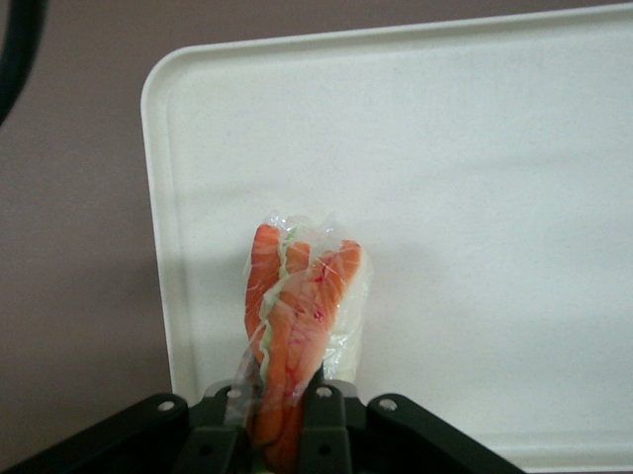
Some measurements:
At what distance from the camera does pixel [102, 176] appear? 244mm
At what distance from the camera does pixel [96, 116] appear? 240mm
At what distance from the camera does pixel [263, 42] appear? 221mm
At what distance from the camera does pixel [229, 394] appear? 117mm
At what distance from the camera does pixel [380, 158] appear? 228mm
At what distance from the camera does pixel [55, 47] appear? 237mm
